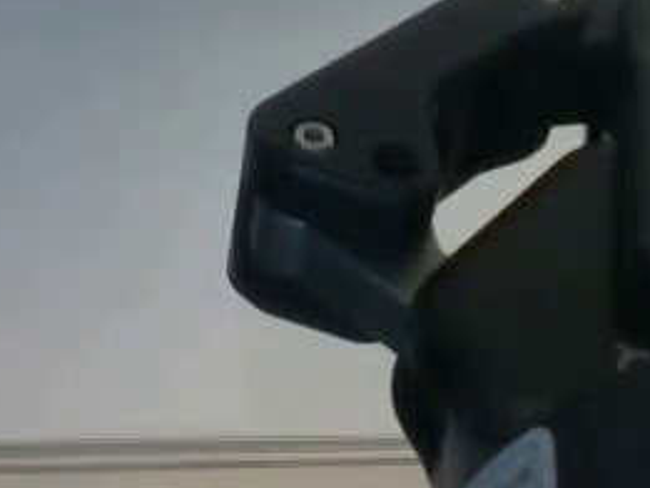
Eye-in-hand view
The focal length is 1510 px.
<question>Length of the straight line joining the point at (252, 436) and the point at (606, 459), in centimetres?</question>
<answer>Approximately 33.9 cm.</answer>
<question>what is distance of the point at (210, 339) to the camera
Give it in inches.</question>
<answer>Approximately 15.7 in.</answer>
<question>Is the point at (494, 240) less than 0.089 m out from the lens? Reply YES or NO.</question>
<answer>NO.</answer>
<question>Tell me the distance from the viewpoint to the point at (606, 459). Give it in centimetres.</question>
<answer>Approximately 11.1 cm.</answer>
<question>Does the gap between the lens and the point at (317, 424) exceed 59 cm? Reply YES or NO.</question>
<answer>NO.</answer>
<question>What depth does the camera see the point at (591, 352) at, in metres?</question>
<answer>Approximately 0.131 m.</answer>
